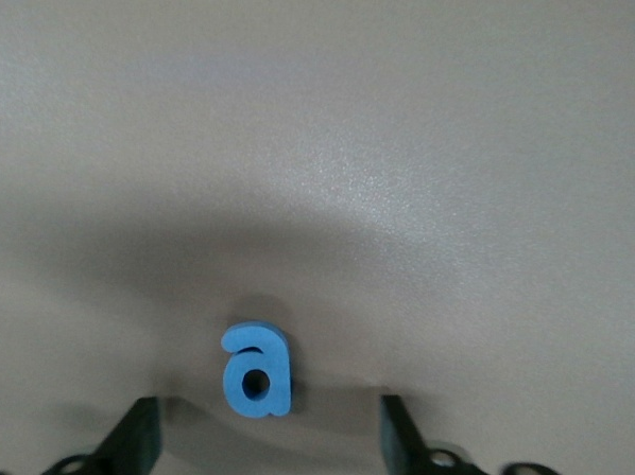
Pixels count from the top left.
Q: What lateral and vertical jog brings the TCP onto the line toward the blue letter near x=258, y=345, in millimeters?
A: 2 left / 33 up
